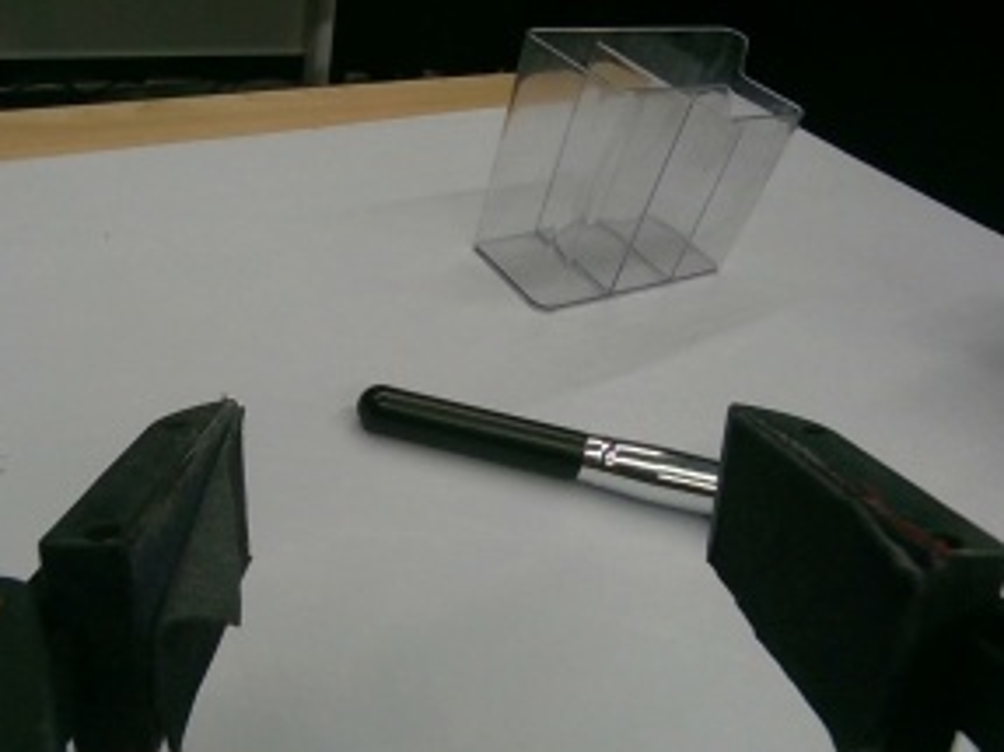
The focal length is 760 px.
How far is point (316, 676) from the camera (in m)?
0.201
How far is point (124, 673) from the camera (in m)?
0.070
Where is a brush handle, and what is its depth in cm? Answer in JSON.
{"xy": [488, 431], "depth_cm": 26.2}
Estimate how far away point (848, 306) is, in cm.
40.0
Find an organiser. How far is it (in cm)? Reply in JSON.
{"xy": [631, 166], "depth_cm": 30.4}
